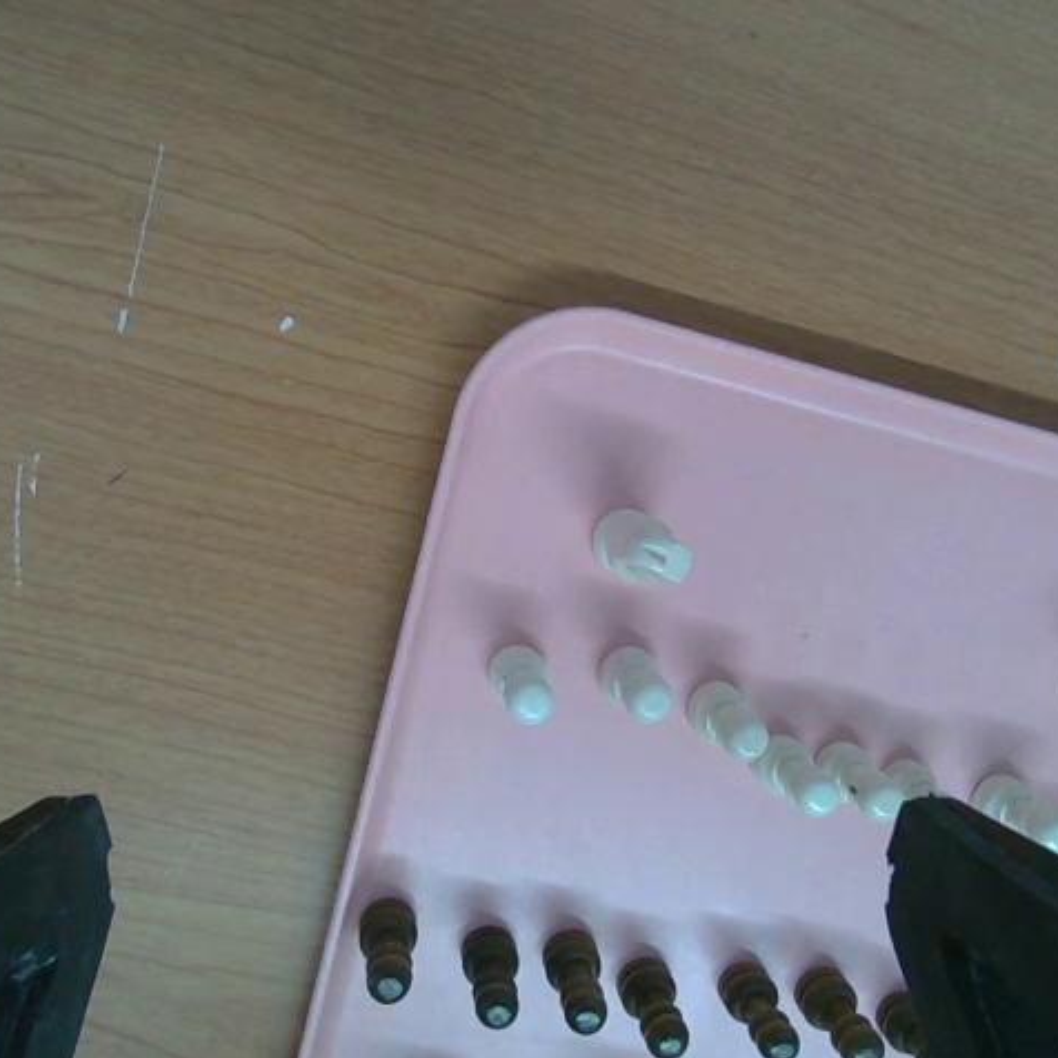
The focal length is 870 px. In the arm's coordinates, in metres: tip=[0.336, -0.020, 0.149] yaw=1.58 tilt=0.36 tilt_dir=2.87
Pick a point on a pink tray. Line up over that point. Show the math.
Pink tray: at (859, 512)
Where the gripper would land: (446, 626)
Error right in the image ≈ 0.111 m
Error up in the image ≈ 0.030 m
Image right, in the arm's axes = (cos(yaw), sin(yaw)) = (cos(1.58), sin(1.58)) = (-0.009, 1.000)
Image up, in the arm's axes = (-sin(yaw), cos(yaw)) = (-1.000, -0.009)
Move = error right × image right + error up × image up = 0.111 × (-0.009, 1.000) + 0.030 × (-1.000, -0.009) = (-0.031, 0.111) m
New position = tip + move = (0.336, -0.020) + (-0.031, 0.111) = (0.305, 0.091) m
Length of the move = √((-0.031)² + 0.111²) = 0.115 m
Already lined up (within 0.02 m)? 0.115 ≥ 0.02, so no
